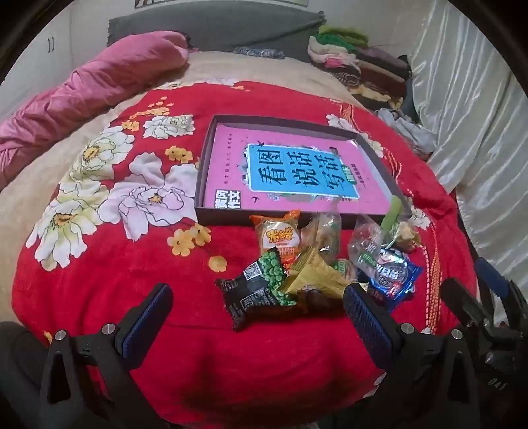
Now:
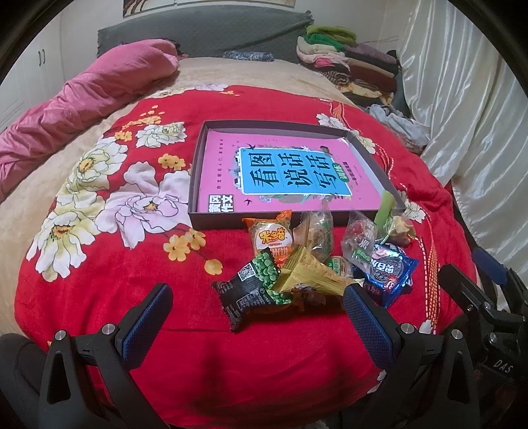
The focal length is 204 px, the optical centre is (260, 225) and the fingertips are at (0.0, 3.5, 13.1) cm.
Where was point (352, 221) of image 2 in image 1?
[359, 224]
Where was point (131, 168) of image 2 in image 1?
[137, 158]
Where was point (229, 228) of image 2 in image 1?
[236, 225]
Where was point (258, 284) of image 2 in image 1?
[264, 284]
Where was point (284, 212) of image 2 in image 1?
[293, 211]
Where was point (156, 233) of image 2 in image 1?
[160, 226]
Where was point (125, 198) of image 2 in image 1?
[130, 189]
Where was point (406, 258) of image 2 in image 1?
[411, 265]
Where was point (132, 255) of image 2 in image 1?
[134, 248]
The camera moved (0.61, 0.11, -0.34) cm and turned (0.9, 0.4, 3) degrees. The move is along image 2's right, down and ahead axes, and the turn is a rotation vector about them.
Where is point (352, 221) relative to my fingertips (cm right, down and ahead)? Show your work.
In image 1: (359, 224)
Lens distortion: small
With the camera's turn undone = (359, 224) rotated by (-0.9, -0.4, -3) degrees = (357, 222)
Parallax in x = 357 - 352 = 5 px, too small to triangulate
Depth ≈ 21.8 cm
Right of the camera ≈ 10.6 cm
Down from the camera ≈ -0.5 cm
Offset = (right, down, depth) - fingertips = (10.6, -0.5, 21.8) - (0.0, 3.5, 13.1) = (10.6, -4.0, 8.7) cm
Between the fingers? no
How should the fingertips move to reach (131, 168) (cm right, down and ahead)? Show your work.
In image 1: (137, 158)
Lens distortion: too large to triangulate
Depth ≈ 25.8 cm
Right of the camera ≈ -19.7 cm
Down from the camera ≈ -8.9 cm
Offset = (right, down, depth) - fingertips = (-19.7, -8.9, 25.8) - (0.0, 3.5, 13.1) = (-19.7, -12.4, 12.7) cm
Between the fingers? no
